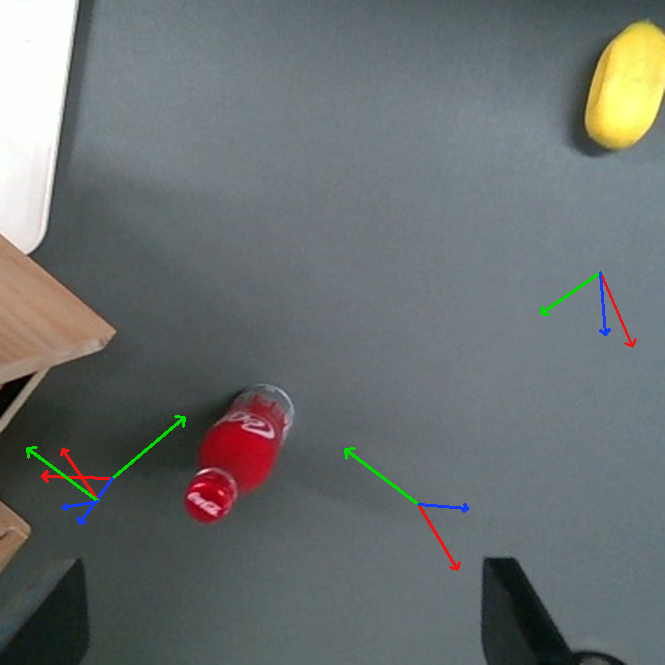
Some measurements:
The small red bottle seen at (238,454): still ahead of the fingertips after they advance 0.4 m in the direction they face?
no
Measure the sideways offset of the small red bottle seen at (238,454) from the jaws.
About 0.046 m to the left, I think.
